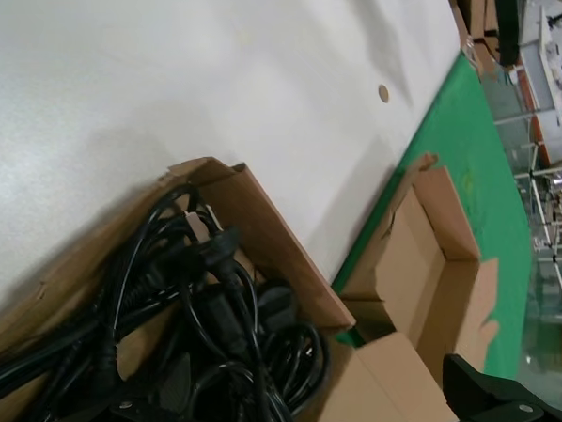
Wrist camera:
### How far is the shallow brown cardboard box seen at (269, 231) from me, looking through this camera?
0.278 metres

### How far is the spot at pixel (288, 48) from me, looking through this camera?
0.388 metres

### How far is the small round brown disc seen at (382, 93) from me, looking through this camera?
0.521 metres

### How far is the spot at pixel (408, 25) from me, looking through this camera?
0.614 metres

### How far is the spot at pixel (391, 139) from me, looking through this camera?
0.523 metres

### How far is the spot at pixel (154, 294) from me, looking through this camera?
0.233 metres

